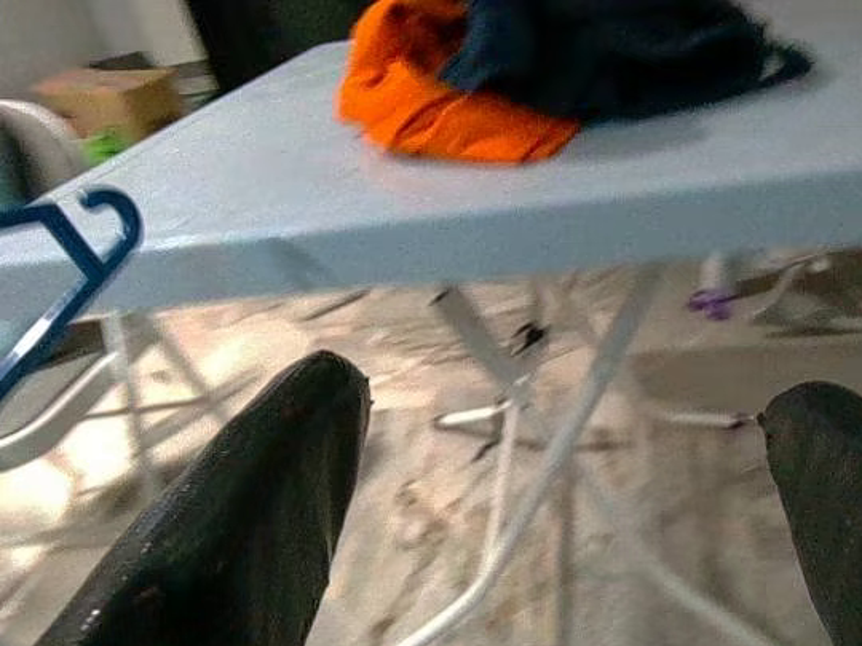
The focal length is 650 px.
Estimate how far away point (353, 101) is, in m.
0.473
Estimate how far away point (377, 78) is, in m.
0.456
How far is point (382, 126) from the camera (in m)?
0.443
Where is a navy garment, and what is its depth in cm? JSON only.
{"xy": [586, 59], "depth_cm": 40.0}
